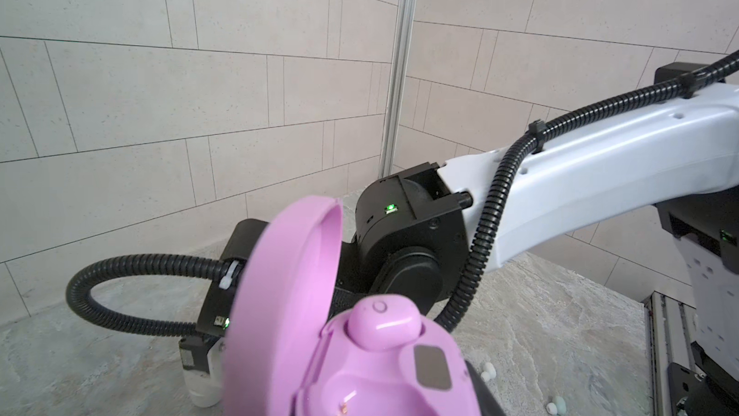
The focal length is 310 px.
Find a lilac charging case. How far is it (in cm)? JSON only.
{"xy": [370, 375], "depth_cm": 7.4}
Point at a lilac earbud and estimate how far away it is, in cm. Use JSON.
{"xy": [385, 324], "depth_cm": 8.5}
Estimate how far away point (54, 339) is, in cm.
37.9
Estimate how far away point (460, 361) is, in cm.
7.9
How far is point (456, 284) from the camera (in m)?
0.18
